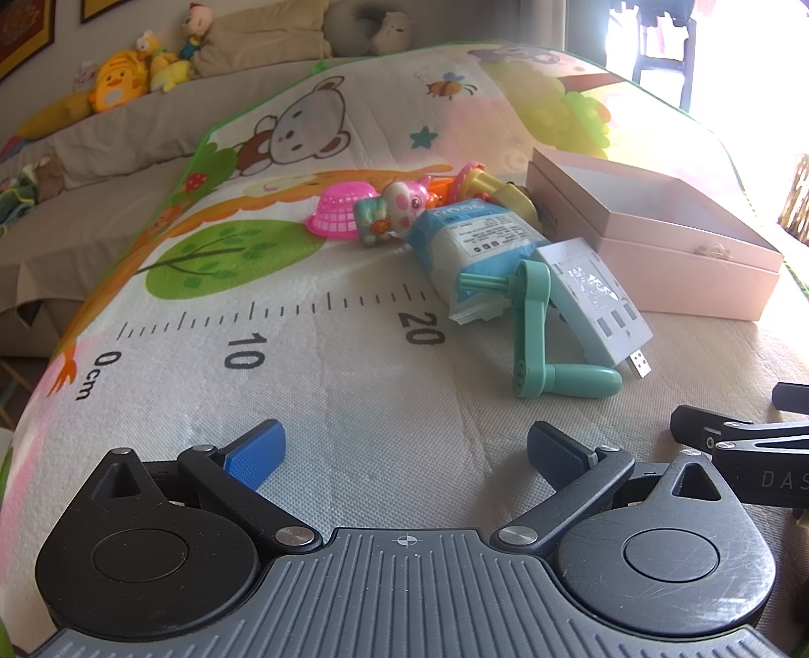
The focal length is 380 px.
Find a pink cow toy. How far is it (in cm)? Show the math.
Pixel: (397, 210)
Edge pixels: (356, 222), (430, 199)
Apparent size = sqrt((430 - 356)^2 + (222 - 199)^2) = 77 px
Real size: about 6.0 cm
Distance from the camera = focal length * real size / apparent size = 380 * 6.0 / 77 = 29.6 cm
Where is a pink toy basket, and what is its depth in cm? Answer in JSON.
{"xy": [342, 210], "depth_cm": 30.4}
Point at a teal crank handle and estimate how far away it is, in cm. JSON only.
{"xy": [536, 329], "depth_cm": 17.0}
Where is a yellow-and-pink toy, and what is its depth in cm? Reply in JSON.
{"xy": [501, 190], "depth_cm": 25.8}
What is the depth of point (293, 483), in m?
0.137
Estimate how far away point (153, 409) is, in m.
0.158
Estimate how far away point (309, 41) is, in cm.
92.5
